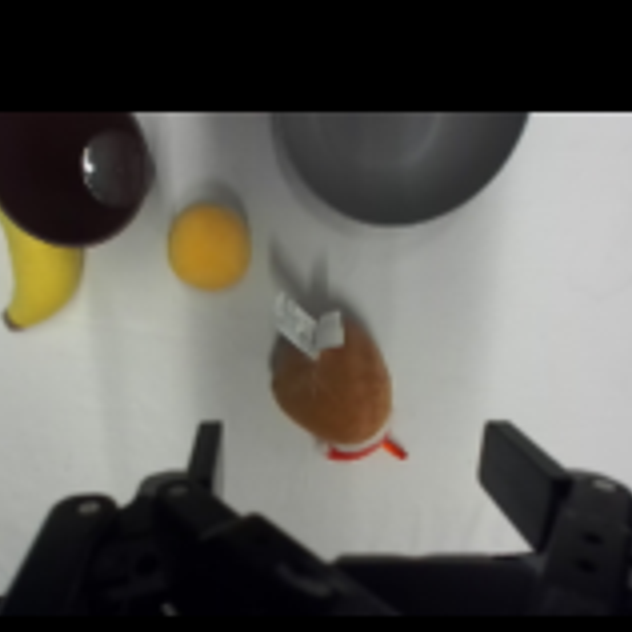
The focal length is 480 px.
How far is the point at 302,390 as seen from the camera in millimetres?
381

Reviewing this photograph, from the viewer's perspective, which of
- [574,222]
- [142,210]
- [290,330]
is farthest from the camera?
[574,222]

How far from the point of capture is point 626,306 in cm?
47.7

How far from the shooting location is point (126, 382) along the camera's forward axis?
0.43 metres

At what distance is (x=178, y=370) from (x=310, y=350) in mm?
140

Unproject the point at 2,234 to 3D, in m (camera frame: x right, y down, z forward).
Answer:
(-0.263, -0.069, 0.392)

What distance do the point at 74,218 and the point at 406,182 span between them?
0.25 m

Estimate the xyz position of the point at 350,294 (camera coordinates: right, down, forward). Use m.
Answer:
(0.029, -0.019, 0.441)

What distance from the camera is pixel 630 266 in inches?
18.43

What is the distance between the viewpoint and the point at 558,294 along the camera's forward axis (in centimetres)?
46.6

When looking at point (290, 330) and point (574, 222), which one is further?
point (574, 222)

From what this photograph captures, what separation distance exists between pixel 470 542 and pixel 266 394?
28.3 centimetres

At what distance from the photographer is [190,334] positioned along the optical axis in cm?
43.1

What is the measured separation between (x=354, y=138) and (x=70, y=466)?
1.304 ft

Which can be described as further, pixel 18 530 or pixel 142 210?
pixel 18 530

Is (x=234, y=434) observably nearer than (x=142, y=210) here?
No

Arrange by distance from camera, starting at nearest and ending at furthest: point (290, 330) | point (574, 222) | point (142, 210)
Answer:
point (290, 330) → point (142, 210) → point (574, 222)

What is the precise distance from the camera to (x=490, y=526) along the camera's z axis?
1.697ft

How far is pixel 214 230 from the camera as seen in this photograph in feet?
1.18

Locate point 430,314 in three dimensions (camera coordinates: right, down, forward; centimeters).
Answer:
(10.2, -0.1, 45.4)

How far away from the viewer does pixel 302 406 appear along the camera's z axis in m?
0.38

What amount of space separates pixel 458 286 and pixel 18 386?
16.24 inches

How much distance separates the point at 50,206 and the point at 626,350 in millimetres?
511
